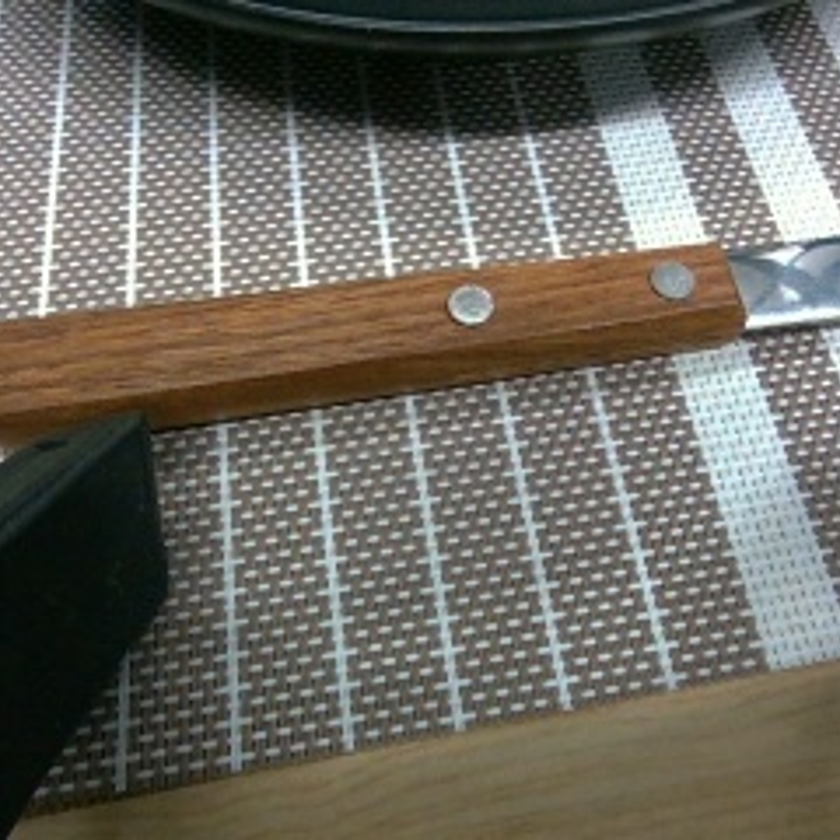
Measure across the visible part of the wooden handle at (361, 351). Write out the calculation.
Physical size ≈ 1.5 cm
Edges: (354, 285), (366, 396)
Apparent size = sqrt((366 - 354)^2 + (396 - 285)^2) = 112 px
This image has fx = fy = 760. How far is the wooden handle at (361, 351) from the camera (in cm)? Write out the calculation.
Distance = focal length * physical size / apparent size = 760 * 1.5 / 112 = 10.2 cm
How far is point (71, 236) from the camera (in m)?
0.12
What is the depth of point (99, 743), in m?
0.09
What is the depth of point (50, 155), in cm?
12.4
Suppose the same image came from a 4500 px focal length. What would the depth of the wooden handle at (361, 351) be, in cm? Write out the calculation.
Distance = focal length * physical size / apparent size = 4500 * 1.5 / 112 = 60.3 cm
